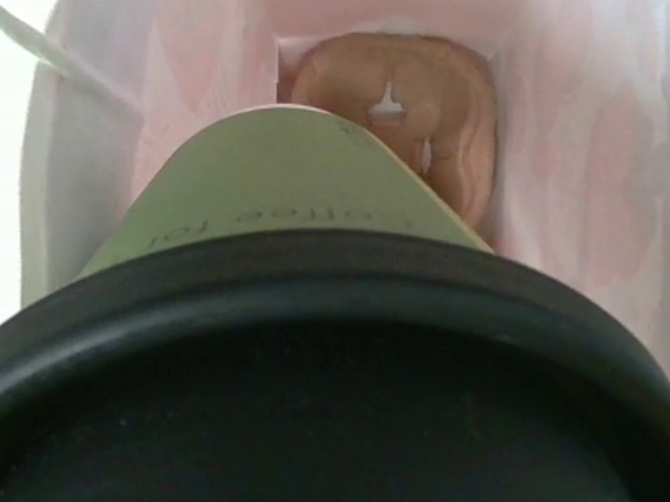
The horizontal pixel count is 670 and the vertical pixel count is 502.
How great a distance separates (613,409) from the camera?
64 millimetres

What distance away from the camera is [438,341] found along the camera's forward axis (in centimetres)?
6.1

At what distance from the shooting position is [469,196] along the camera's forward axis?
0.32 metres

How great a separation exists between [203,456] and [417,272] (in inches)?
0.93

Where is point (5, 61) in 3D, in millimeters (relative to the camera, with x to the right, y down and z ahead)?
(-191, -110, 369)

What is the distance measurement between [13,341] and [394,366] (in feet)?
0.11

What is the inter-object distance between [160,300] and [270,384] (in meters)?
0.01

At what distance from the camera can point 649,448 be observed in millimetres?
66

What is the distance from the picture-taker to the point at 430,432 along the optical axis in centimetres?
5.4

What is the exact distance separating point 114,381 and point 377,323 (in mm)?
25

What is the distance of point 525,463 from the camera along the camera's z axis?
55mm

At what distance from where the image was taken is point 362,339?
0.06 metres

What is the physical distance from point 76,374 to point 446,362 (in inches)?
1.30

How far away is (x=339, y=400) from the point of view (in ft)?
0.18

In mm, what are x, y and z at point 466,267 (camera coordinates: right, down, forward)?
(12, 2, 59)

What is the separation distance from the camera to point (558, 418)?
62 millimetres

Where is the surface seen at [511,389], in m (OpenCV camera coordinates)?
(0.016, 0.013, 0.060)

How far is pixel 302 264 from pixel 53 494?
0.095 ft
